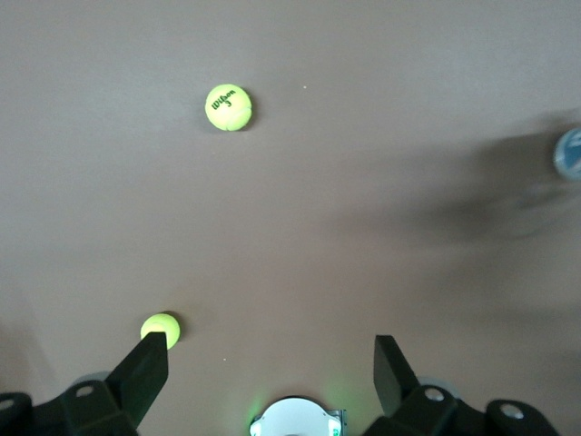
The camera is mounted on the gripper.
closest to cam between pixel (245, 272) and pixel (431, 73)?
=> Pixel (431, 73).
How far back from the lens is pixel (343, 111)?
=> 57.0 cm.
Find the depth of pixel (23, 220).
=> 62.2 cm.
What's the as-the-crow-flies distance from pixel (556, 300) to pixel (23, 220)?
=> 98.9 cm.
